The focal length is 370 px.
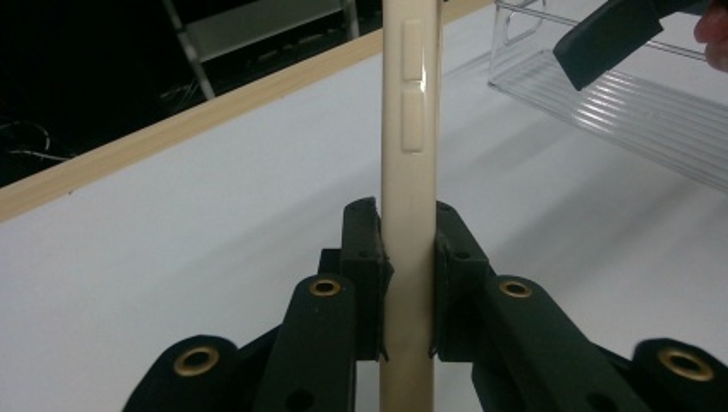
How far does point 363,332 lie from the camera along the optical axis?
0.264ft

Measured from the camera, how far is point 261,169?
30.3 cm

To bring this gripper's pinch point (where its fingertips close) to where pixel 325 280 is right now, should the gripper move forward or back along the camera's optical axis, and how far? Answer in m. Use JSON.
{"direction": "back", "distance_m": 0.039}

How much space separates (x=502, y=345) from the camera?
0.198 ft

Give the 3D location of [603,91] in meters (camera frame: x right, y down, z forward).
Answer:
(0.203, -0.097, 0.313)

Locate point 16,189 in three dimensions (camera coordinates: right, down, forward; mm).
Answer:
(-324, -15, 344)

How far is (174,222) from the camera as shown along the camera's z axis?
274mm

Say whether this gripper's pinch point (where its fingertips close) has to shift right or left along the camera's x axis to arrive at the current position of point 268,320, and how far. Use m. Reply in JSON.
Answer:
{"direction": "left", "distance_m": 0.064}

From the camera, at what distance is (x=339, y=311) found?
0.065 metres

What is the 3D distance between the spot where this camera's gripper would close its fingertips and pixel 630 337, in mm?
150

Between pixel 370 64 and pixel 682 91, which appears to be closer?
pixel 682 91

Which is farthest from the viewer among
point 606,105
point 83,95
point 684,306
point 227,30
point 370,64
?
point 227,30

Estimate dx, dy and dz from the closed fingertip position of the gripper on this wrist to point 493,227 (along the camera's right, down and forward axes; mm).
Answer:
(72, 6, 122)

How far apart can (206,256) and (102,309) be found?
6.8 centimetres

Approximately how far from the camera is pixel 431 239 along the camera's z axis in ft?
0.276

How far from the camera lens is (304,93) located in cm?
37.5

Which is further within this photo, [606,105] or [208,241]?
[606,105]

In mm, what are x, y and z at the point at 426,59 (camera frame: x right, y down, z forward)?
(13, -32, 80)

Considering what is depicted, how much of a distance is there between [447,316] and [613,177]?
0.234m

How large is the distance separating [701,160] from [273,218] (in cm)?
29.5

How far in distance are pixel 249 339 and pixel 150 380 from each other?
16.3cm

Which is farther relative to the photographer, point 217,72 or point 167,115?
point 217,72

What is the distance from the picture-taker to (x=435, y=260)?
0.084 m

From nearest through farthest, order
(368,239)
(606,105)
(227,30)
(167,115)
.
(368,239)
(606,105)
(167,115)
(227,30)

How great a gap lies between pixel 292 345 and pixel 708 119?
356mm

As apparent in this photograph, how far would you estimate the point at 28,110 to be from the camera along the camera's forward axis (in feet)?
3.423

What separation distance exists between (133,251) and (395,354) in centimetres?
24.3
